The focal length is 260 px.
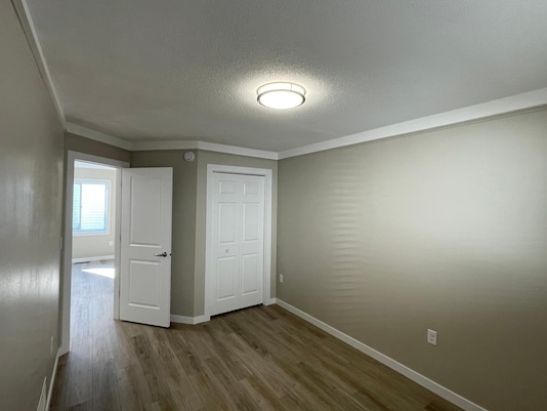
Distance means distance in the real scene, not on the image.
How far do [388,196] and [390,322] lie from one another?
1261 mm

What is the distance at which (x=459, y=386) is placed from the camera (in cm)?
214

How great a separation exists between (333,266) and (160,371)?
6.89 feet

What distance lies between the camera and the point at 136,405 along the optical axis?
206cm

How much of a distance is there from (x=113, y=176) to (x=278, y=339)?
6.01m

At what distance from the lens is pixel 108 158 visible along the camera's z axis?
3123 mm

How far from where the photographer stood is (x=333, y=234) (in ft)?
10.6

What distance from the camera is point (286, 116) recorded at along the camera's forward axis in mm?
2397

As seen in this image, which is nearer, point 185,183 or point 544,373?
point 544,373

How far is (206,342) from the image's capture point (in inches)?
117

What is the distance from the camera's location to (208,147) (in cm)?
344

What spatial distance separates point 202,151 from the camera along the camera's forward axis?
11.2 ft

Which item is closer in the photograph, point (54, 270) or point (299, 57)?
point (299, 57)

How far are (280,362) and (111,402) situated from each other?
1.45m

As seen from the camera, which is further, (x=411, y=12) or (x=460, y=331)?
(x=460, y=331)

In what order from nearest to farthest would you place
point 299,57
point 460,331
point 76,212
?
1. point 299,57
2. point 460,331
3. point 76,212

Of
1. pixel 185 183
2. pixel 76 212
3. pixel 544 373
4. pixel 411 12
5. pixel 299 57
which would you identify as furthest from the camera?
pixel 76 212

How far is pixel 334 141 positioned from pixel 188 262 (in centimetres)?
242

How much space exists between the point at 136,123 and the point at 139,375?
239 centimetres

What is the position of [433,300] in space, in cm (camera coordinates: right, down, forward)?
(141, 83, 231)

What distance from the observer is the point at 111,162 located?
3175mm

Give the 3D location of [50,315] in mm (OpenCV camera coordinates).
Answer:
(-1710, 836, 2034)

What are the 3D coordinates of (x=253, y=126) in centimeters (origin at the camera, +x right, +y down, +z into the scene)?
(-21, -84, 273)
